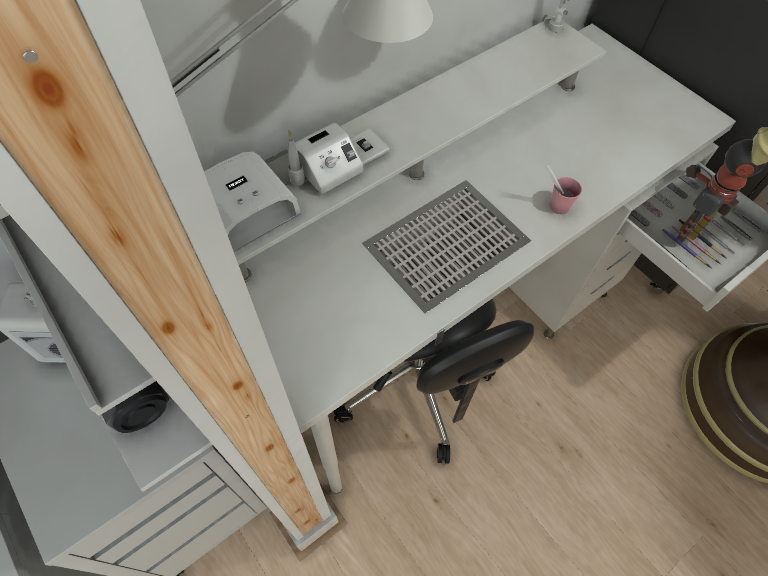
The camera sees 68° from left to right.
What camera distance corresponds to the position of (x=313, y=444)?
1.93 metres

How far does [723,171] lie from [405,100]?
772mm

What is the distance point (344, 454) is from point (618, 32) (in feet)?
5.25

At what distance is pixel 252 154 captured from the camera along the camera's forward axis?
125.3cm

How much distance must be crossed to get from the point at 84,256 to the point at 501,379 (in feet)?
5.93

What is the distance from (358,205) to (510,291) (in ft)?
3.38

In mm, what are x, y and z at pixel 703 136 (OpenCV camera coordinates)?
(869, -412, 1553)

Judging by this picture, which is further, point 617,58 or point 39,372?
point 617,58

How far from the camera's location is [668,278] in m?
2.13

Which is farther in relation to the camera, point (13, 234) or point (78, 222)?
point (13, 234)

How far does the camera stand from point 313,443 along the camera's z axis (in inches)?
75.95

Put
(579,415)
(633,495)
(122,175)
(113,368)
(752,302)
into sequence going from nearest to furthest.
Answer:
(122,175)
(113,368)
(633,495)
(579,415)
(752,302)

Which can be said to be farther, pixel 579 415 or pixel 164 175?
pixel 579 415

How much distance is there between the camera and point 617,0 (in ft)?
5.60

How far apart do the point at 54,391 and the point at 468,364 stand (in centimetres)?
90.4

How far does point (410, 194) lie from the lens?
1432 mm

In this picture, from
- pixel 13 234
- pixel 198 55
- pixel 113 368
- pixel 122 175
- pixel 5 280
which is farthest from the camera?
pixel 5 280

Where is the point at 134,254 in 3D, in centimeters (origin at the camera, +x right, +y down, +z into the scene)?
(-19.0, -2.5, 43.4)

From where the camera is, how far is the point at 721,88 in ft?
5.22

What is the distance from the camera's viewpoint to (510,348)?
1340mm

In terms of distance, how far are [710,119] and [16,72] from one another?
1734mm

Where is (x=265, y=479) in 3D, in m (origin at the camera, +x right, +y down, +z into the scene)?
(-0.218, 0.353, 1.053)

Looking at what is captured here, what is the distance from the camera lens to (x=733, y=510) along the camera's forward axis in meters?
1.84
